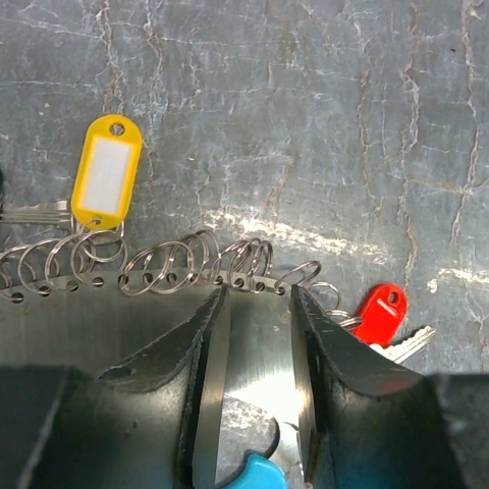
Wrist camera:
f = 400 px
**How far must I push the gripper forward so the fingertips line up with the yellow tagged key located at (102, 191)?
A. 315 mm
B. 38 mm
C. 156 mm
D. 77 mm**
B. 38 mm

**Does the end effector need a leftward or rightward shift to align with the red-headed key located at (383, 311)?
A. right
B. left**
A. right

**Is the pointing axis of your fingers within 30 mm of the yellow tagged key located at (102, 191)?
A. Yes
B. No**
B. No

